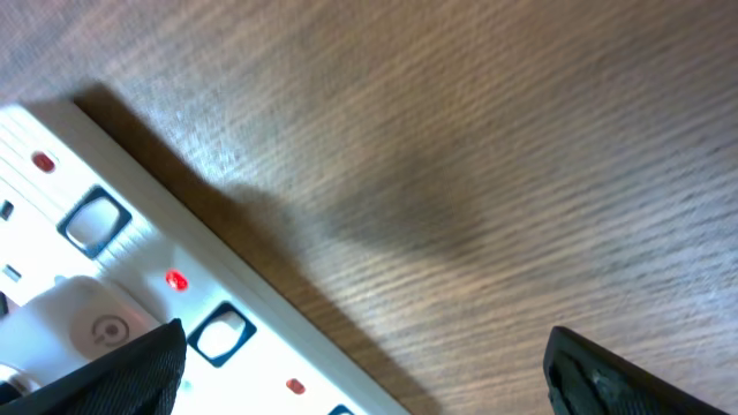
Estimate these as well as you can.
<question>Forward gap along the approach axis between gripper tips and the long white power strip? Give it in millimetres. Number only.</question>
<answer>32</answer>
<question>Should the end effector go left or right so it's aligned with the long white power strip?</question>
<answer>left</answer>
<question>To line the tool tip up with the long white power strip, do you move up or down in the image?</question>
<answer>up</answer>
